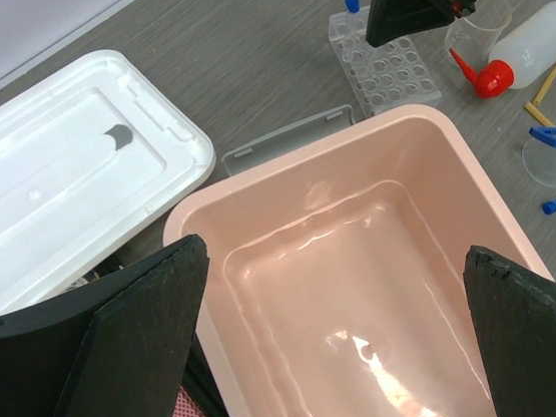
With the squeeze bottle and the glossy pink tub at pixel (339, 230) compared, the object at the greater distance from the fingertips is the squeeze bottle.
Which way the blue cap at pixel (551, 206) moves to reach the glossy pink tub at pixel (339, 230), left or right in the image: left.
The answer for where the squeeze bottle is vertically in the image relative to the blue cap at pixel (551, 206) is up.
